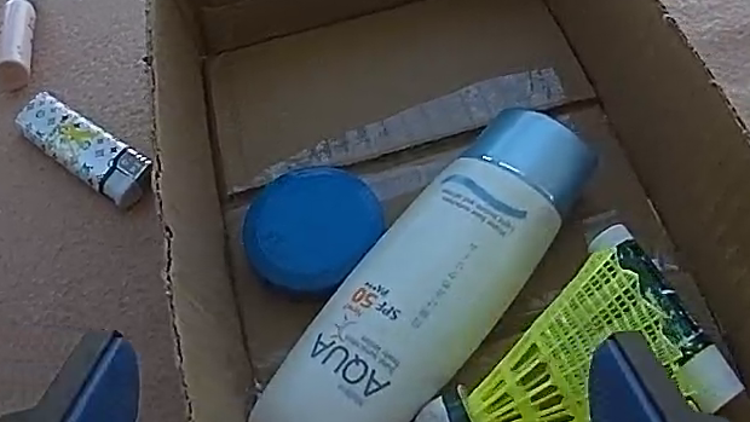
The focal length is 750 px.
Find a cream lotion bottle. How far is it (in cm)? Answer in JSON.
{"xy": [433, 284], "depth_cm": 21.7}
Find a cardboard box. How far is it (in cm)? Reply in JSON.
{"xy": [367, 28], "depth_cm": 32.2}
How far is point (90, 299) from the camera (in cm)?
26.6
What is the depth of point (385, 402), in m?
0.20
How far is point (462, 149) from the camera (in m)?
0.28
